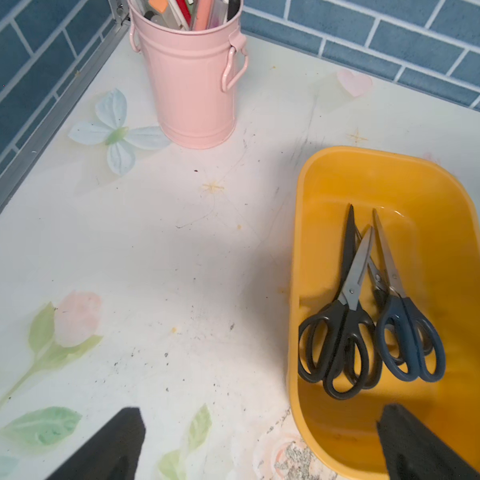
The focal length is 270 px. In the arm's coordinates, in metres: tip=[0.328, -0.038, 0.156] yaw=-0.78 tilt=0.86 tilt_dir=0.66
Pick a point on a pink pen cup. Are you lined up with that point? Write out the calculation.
Pink pen cup: pixel (192, 83)
Spot straight below the gripper: (236, 383)
Gap right in the image: about -0.052 m
Gap up in the image: about 0.234 m
Image right, in the arm's axes = (cos(yaw), sin(yaw)) = (cos(-0.78), sin(-0.78)) = (0.711, -0.703)
Image up, in the arm's axes = (-sin(yaw), cos(yaw)) = (0.703, 0.711)
Move = gap right * image right + gap up * image up = -0.052 * (0.711, -0.703) + 0.234 * (0.703, 0.711) = (0.128, 0.203) m
New position = tip + move = (0.328, -0.038) + (0.128, 0.203) = (0.456, 0.165) m
Distance to move = sqrt(0.128^2 + 0.203^2) = 0.240 m
Lined up (within 0.02 m)? 0.240 >= 0.02, so no
